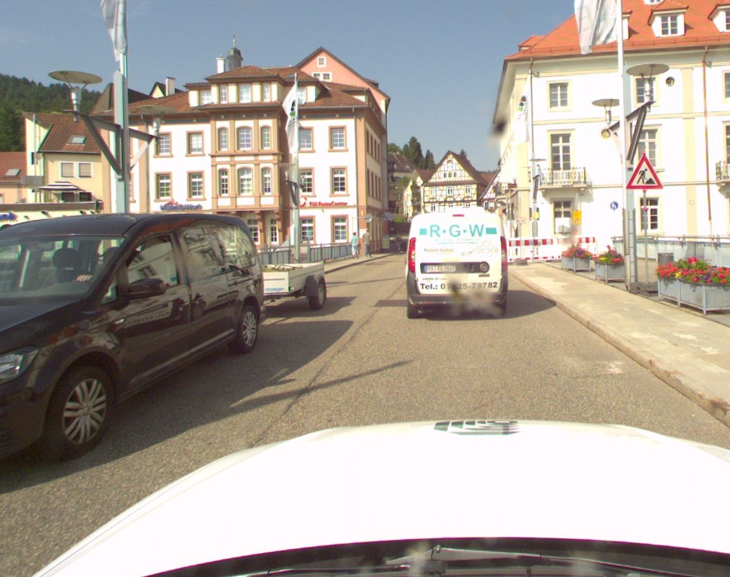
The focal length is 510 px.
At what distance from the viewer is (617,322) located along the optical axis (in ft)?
23.2

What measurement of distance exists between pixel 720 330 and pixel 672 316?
1.14m

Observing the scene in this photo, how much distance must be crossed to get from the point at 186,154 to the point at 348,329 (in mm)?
35308

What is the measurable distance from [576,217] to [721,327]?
53.5 feet

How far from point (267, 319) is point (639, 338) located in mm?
5102

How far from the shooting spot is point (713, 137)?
2253 centimetres

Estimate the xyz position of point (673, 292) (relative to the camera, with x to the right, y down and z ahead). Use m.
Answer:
(5.42, 0.13, 8.21)

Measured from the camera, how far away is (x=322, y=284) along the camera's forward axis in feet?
35.8

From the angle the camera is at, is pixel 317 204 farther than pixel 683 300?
Yes

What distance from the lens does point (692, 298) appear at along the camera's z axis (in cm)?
750

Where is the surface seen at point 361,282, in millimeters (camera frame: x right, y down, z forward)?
(10, -197, 16078)

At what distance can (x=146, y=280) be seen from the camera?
5109mm

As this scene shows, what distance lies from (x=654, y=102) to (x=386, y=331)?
21.4 feet

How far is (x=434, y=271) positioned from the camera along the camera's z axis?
8591 mm

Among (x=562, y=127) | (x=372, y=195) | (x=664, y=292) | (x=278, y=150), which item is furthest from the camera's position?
(x=372, y=195)

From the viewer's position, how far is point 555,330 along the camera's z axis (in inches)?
288

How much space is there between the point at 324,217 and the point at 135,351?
33.7m

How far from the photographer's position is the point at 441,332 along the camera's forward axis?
26.1 ft

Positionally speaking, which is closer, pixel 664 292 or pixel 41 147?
pixel 664 292

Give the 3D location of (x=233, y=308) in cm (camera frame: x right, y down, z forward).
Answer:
(-149, 20, 666)

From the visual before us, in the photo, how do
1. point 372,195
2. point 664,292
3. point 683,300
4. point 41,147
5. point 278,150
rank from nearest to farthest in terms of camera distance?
point 683,300
point 664,292
point 278,150
point 372,195
point 41,147

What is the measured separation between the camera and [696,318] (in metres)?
6.93

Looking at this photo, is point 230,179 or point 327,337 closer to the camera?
point 327,337
